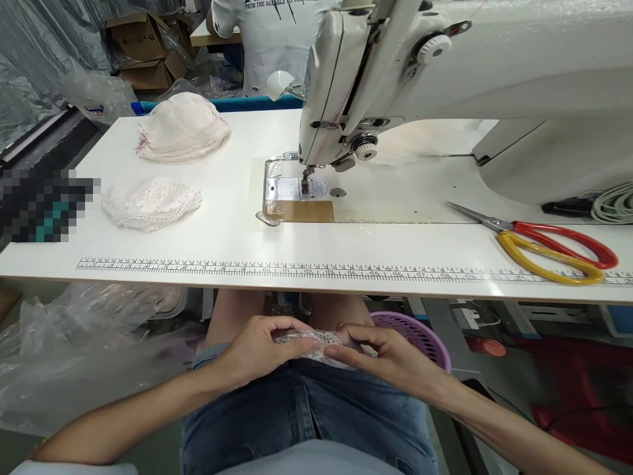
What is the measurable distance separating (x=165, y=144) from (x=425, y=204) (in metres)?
0.440

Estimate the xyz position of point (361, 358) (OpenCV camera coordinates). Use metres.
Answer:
(0.041, 0.163, 0.238)

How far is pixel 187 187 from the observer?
274mm

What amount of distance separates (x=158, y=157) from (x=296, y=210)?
0.958 feet

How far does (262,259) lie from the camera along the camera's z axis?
0.258 metres

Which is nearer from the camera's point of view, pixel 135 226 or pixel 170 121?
pixel 135 226

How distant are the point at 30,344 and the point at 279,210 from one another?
0.741m

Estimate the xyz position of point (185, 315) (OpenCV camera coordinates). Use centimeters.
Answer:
(-56.2, 46.9, 78.9)

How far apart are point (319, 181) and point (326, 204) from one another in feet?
0.205

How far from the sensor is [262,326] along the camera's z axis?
8.85 inches

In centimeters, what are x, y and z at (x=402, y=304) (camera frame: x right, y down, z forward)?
(35.5, 39.7, 110.4)

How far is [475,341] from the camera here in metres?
1.025

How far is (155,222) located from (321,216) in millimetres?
241

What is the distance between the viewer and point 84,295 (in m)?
0.518

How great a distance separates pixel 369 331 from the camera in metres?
0.256

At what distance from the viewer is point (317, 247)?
11.21 inches

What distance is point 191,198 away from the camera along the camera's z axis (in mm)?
265

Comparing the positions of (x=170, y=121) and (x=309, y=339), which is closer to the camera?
(x=309, y=339)

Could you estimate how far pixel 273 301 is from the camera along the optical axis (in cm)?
96.4

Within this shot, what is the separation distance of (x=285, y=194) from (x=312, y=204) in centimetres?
4.9
